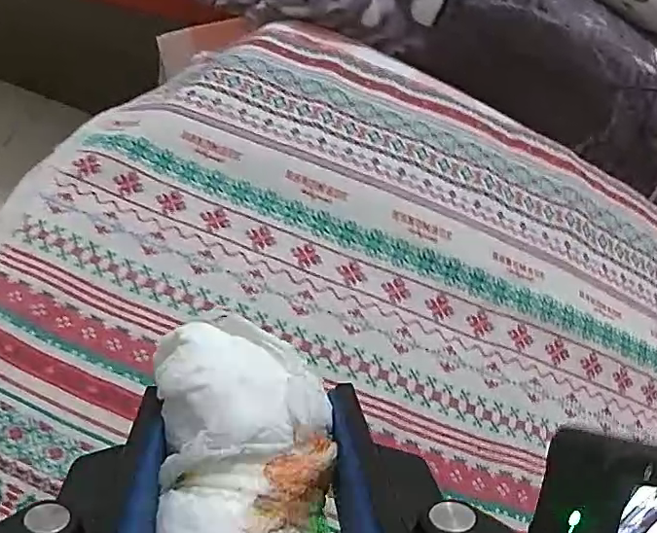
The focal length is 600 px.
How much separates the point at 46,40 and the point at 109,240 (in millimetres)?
442

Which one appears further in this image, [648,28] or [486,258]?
[648,28]

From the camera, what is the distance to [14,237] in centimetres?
30.3

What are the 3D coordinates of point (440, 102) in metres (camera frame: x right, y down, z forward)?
(0.096, -0.136, 0.484)

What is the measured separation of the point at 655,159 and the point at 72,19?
626 millimetres

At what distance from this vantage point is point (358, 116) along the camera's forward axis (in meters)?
0.440

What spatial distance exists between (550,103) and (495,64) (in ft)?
0.203

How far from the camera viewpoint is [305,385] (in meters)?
0.111

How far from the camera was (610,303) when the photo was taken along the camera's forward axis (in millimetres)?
402

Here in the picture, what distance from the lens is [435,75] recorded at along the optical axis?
1.695 feet

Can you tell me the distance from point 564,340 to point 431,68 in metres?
0.273

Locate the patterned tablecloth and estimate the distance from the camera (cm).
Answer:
(359, 237), 37.3 cm

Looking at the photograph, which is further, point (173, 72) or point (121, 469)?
point (173, 72)

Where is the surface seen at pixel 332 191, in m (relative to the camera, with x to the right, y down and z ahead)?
(0.003, -0.048, 0.383)

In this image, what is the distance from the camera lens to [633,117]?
19.67 inches

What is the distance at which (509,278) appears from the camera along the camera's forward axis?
0.383 m

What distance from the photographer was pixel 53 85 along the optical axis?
68.1cm

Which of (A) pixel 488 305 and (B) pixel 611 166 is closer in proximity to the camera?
(A) pixel 488 305

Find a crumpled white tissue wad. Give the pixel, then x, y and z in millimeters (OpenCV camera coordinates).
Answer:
(237,490), at (-14, 37, 94)
